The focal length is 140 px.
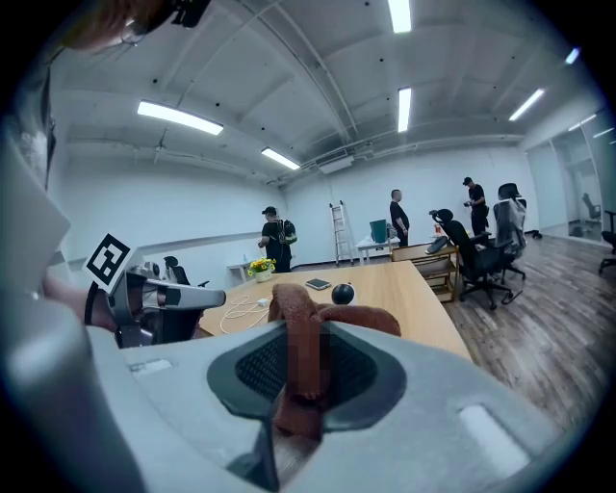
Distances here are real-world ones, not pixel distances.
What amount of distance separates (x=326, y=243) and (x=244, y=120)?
12.493ft

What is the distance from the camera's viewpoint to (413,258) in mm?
1207

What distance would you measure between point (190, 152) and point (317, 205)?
3661mm

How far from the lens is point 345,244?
4.32 metres

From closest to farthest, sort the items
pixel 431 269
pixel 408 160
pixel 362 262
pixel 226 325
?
1. pixel 226 325
2. pixel 431 269
3. pixel 362 262
4. pixel 408 160

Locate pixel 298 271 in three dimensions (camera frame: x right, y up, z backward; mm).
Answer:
(-336, -760, -4506)

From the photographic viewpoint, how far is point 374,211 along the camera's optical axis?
149.92 inches

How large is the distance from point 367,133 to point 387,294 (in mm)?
4475

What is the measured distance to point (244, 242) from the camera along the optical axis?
348.3 cm

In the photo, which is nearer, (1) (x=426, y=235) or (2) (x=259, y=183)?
(1) (x=426, y=235)

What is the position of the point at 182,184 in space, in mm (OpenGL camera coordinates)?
(-2546, 1254, -2223)

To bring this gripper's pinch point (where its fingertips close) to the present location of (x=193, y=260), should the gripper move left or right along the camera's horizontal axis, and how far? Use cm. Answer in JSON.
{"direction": "left", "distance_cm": 222.1}

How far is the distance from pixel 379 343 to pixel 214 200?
3693mm

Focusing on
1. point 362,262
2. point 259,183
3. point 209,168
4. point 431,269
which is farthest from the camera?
point 259,183

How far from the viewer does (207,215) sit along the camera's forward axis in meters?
2.69

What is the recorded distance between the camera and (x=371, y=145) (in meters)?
2.87

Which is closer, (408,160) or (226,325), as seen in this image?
(226,325)

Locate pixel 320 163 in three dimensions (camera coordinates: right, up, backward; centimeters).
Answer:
(28.8, 230.1, -365.9)

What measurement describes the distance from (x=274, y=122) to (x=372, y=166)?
9.306ft

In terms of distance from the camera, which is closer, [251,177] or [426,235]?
[426,235]

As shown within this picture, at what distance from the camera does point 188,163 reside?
2.26 m

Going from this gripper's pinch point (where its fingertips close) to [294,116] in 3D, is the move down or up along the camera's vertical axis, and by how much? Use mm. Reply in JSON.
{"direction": "up", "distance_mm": 2686}

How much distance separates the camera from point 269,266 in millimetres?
1111

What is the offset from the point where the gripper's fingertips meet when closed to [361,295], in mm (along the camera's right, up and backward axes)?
(205, -131, -415)

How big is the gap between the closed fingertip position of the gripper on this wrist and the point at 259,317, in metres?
0.48

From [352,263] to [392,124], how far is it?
4.01 metres

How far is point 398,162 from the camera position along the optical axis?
3.29 meters
